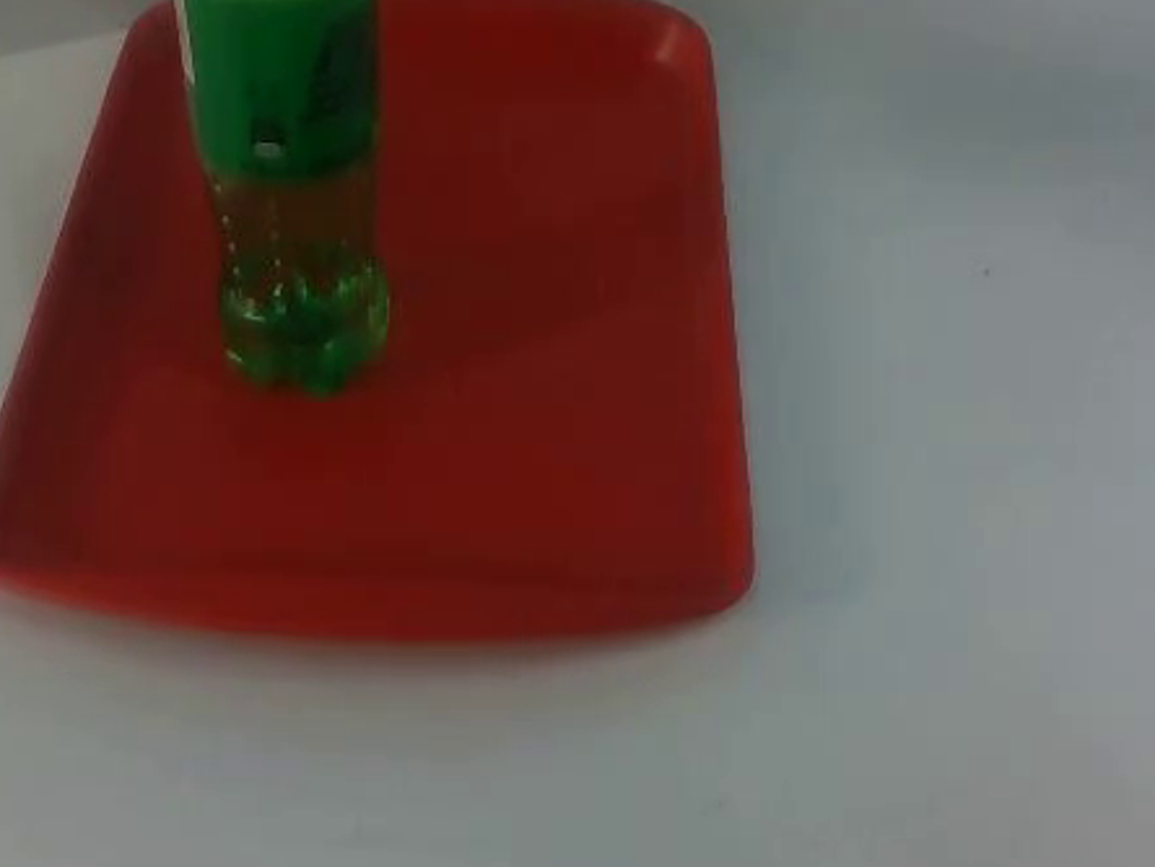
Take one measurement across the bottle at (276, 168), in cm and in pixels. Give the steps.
Actual size ≈ 5.3 cm
Endpoints: (206, 171), (372, 165)
Size in the image = sqrt((372 - 206)^2 + (171 - 165)^2) = 166 px
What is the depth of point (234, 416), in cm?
56.5
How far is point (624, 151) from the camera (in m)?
0.662
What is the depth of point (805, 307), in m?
0.604
